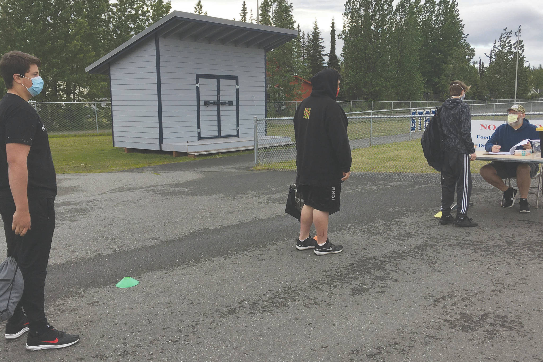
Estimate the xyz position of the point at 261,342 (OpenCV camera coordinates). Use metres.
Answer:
(-0.07, 1.12, 3.14)

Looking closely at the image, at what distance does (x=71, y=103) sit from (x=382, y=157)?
19035 millimetres

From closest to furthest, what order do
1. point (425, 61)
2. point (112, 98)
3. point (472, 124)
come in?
point (472, 124)
point (112, 98)
point (425, 61)

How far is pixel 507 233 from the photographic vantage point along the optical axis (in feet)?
18.4

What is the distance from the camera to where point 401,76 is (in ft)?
161

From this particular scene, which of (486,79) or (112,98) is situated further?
(486,79)

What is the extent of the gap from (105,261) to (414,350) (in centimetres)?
341

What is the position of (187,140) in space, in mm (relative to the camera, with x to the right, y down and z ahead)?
(-2897, -1396, 15625)

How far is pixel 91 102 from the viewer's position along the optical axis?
23891 millimetres

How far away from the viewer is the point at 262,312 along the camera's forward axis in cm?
361

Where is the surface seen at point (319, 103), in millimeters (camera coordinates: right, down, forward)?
(491, -798, 4652)

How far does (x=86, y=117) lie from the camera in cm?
2558

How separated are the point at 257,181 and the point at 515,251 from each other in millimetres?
5798

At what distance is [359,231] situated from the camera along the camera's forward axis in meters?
5.88

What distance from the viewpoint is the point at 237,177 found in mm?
10461

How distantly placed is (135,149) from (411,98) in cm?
3986

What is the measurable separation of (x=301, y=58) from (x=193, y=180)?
222 feet

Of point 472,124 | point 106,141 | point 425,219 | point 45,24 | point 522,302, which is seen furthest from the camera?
point 45,24

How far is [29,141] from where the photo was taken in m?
2.86

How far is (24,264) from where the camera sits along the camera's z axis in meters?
3.03

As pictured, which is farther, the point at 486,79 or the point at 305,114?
the point at 486,79

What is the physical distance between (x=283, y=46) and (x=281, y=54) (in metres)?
0.75
